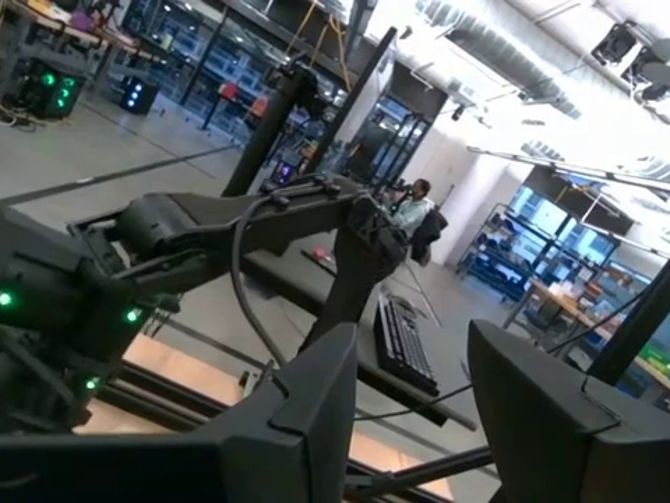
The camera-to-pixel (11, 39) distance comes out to 3.69 m.
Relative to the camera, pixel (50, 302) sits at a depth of 0.29 m.
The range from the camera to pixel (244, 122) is 5.39 m.
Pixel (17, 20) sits 3.67 m from the camera.
